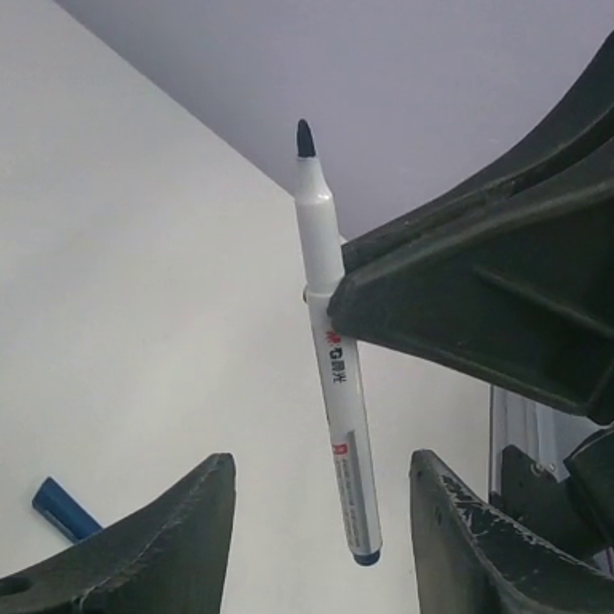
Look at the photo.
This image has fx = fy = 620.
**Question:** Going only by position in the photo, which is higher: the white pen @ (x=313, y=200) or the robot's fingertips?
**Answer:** the white pen @ (x=313, y=200)

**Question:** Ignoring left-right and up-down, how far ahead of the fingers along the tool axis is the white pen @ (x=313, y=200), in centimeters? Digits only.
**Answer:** 2.5

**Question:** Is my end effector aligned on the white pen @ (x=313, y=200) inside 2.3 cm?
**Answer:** no

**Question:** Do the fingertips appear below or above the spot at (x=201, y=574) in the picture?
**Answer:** above

